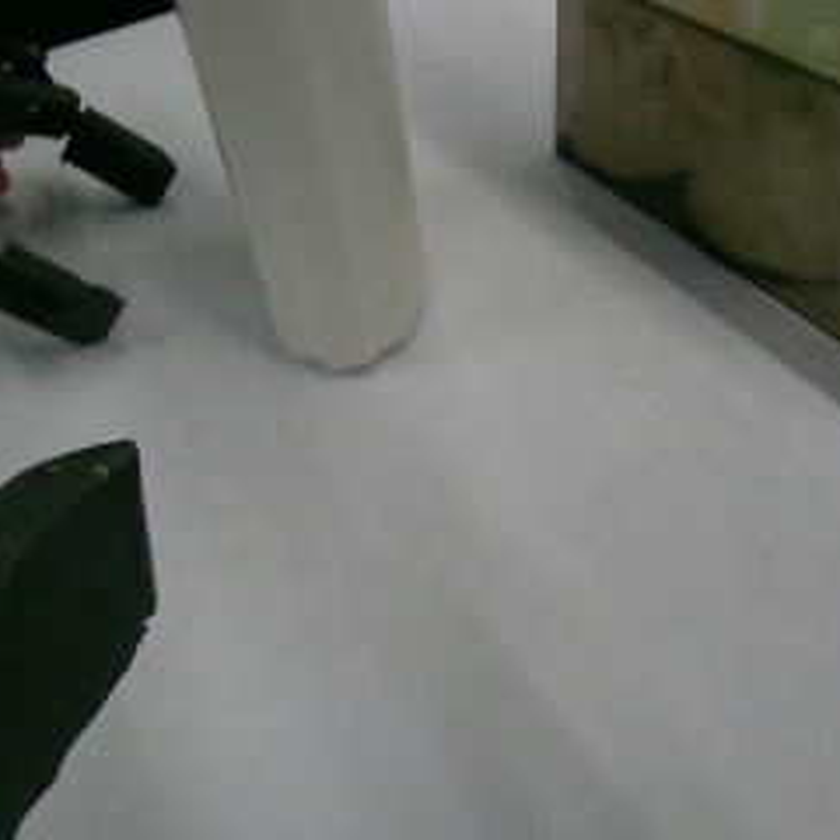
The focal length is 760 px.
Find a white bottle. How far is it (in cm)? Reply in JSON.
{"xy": [295, 61], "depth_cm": 18.1}
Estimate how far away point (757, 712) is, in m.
0.174
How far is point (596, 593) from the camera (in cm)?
19.6
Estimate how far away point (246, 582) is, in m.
0.205
